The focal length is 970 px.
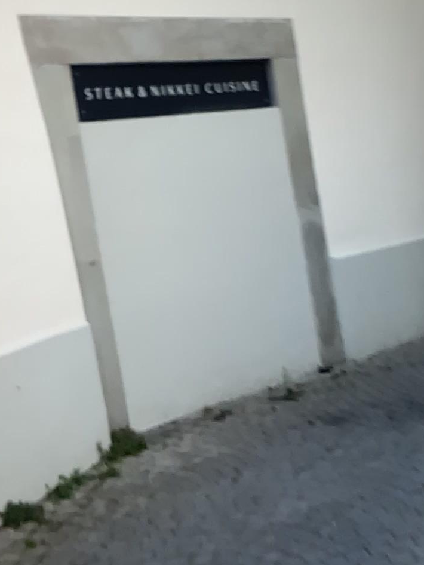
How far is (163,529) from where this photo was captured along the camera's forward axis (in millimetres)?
3469

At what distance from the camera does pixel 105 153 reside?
4.81 metres

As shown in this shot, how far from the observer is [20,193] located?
14.0 feet

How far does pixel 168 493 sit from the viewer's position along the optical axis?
384 centimetres

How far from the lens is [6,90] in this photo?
14.2 ft

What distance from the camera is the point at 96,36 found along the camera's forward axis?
481 centimetres

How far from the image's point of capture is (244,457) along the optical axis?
13.7 feet

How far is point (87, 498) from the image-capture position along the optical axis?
389 cm
